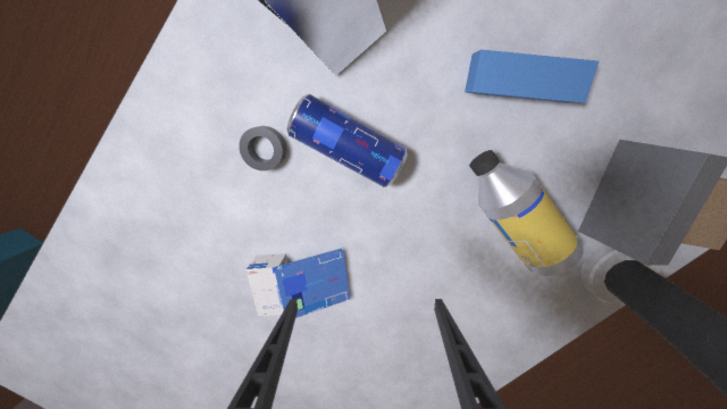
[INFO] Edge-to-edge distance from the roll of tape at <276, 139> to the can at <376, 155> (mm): 18mm
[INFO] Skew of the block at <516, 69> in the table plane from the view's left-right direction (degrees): 5°
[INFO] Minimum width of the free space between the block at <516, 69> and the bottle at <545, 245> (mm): 59mm
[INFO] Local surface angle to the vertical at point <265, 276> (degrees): 90°
